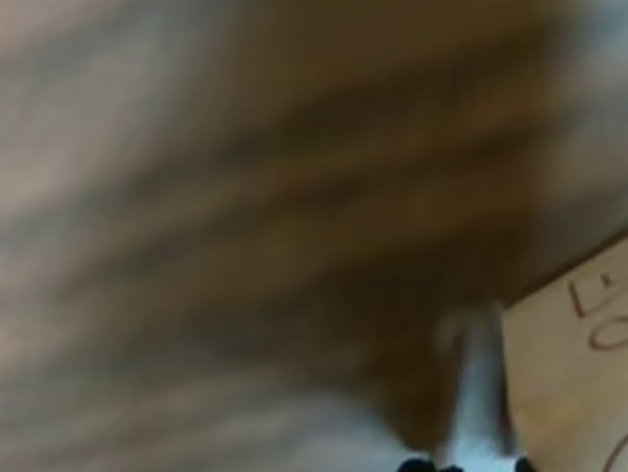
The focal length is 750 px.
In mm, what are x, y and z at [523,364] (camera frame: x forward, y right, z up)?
(83, 24, -15)

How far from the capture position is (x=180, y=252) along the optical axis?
0.101 meters

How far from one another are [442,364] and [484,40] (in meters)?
0.042

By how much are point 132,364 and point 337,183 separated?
3.9 centimetres

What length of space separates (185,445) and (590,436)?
61 mm

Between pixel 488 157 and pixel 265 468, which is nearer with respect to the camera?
pixel 488 157

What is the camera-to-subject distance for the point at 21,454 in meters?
0.118

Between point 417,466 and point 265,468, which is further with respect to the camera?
point 265,468

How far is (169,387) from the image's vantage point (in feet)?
0.356

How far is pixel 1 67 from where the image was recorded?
0.323 ft

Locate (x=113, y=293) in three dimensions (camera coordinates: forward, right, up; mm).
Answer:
(105, -26, -8)

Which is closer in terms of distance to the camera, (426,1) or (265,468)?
(426,1)

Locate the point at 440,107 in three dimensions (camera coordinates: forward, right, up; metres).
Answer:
(0.088, 0.015, 0.015)

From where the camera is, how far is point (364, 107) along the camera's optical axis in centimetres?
9.0

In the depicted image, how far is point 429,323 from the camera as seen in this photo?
3.83 inches

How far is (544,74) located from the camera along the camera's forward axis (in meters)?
0.084

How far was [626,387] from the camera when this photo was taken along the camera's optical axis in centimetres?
7.0

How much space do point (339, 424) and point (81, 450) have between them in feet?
0.125

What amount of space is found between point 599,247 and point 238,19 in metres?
0.051

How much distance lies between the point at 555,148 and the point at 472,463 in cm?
4.6

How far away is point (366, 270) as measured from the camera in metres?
0.096
